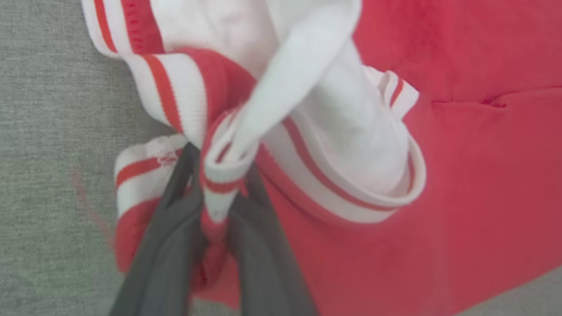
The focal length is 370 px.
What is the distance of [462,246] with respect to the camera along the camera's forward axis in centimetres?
19.7

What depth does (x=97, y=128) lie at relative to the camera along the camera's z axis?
136 millimetres

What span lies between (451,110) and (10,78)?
0.209 metres

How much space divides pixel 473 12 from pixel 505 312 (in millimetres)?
173

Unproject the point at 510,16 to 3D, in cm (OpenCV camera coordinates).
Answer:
(14.6, -9.1, 24.1)

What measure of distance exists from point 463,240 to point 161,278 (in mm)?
175

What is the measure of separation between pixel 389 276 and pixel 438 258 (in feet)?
0.098

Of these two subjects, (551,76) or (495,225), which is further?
(551,76)

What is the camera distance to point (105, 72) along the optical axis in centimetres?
13.9

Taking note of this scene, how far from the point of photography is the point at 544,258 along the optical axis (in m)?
0.225

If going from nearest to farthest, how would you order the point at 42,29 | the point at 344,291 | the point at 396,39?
the point at 42,29
the point at 344,291
the point at 396,39

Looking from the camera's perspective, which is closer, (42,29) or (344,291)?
(42,29)

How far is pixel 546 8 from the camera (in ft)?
0.840

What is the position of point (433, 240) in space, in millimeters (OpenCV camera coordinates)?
(71, 39, 188)

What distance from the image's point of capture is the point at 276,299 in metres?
0.065

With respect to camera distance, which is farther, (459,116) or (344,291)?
(459,116)

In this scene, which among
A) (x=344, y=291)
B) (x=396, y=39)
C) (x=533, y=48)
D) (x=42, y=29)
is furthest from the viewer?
(x=533, y=48)

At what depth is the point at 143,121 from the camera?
0.468 ft

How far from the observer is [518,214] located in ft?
0.705

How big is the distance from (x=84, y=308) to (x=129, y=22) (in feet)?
0.363

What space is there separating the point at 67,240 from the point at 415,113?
168 mm

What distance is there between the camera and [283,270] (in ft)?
0.225

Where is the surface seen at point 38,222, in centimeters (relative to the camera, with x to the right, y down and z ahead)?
(-8.7, 2.4, 12.4)
